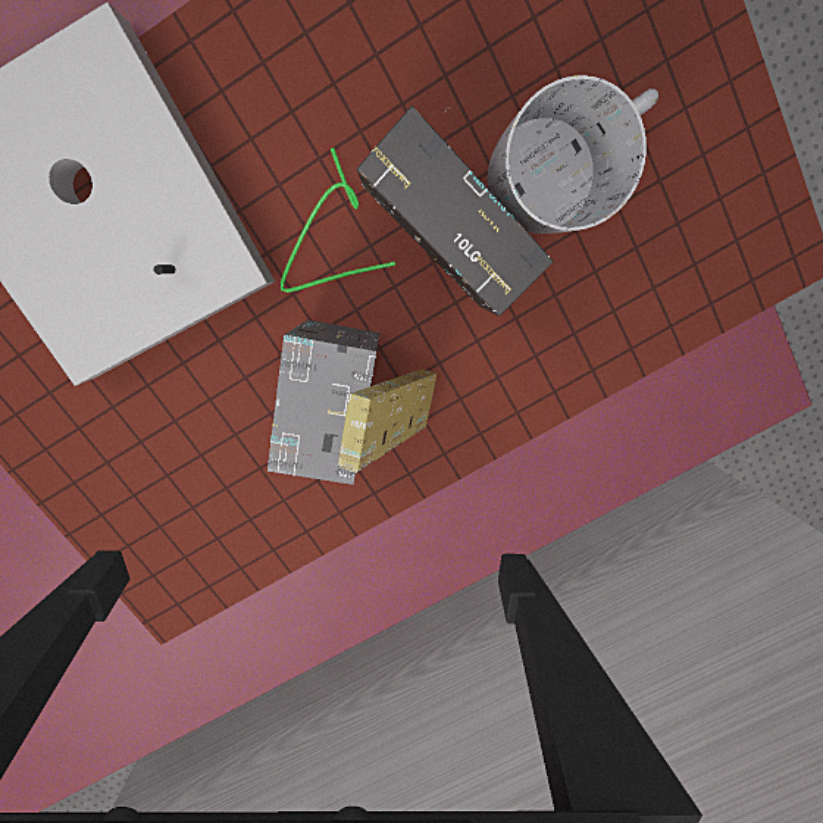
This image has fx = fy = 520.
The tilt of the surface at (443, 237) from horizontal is 0 degrees.
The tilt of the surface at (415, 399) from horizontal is 67 degrees.
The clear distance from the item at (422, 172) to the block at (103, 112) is 97 mm.
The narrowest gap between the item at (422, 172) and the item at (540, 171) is 8 mm.
